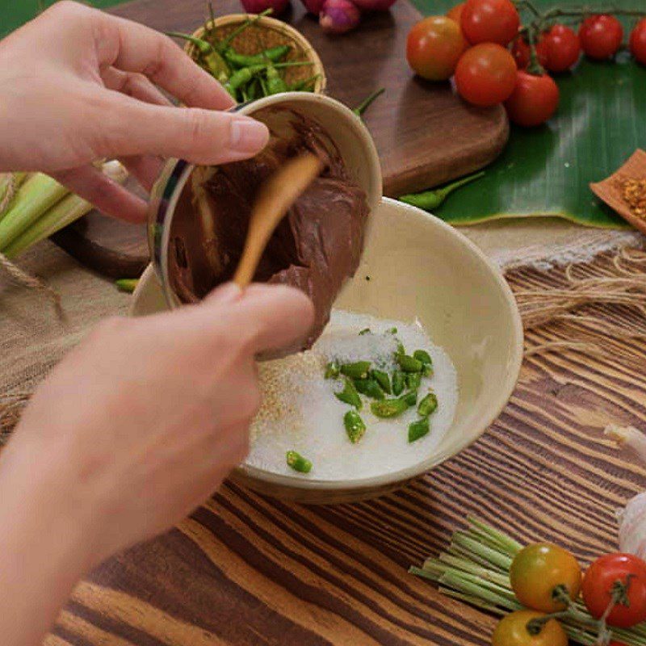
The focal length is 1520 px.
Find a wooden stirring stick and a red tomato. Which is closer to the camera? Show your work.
Wooden stirring stick: pixel (274, 209), depth ≈ 66.9 cm
Red tomato: pixel (435, 48), depth ≈ 91.8 cm
Compare the depths: 66.9 < 91.8
Closer: wooden stirring stick
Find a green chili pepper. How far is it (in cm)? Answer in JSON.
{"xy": [437, 194], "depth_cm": 88.5}
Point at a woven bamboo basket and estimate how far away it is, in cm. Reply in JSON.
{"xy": [267, 39], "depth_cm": 92.4}
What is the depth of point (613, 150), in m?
0.919
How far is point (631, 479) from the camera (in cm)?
73.0
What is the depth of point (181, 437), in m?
0.535
